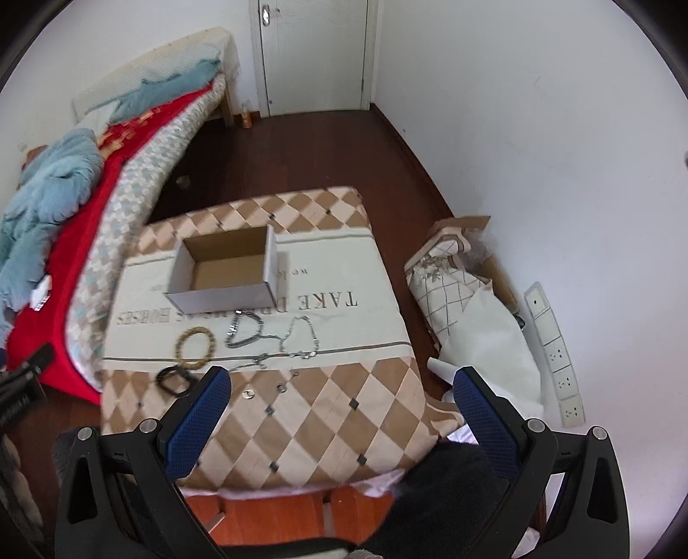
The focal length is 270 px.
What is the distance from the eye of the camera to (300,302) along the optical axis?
43.6 cm

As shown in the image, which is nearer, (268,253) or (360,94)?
(268,253)

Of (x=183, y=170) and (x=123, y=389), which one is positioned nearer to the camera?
(x=123, y=389)

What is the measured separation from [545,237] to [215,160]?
5.994ft

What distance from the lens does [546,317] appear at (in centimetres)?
60.9

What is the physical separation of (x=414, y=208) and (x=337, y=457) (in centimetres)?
118.9

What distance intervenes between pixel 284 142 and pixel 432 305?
1505mm

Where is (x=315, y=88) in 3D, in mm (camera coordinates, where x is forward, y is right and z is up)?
(1698, -216, 1676)

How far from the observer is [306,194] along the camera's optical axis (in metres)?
0.58

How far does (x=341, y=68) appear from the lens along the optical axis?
5.097 ft

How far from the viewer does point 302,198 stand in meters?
0.57

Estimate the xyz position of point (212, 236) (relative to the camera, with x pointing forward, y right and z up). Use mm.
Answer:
(428, -232, 100)

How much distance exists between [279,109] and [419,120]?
4.223ft

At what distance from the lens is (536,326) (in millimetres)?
651

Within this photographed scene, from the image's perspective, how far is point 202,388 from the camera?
0.08 meters

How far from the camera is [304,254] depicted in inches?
19.25

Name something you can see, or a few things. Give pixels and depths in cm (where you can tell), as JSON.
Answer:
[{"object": "thin chain", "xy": [258, 359]}, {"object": "checked tablecloth", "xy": [336, 413], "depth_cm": 34.6}, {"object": "power strip", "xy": [555, 357], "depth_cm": 56.6}, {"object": "wooden bead bracelet", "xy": [196, 348]}, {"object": "open cardboard box", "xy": [224, 271], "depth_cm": 46.2}, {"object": "silver chain", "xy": [299, 338]}]

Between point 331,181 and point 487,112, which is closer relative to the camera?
point 487,112
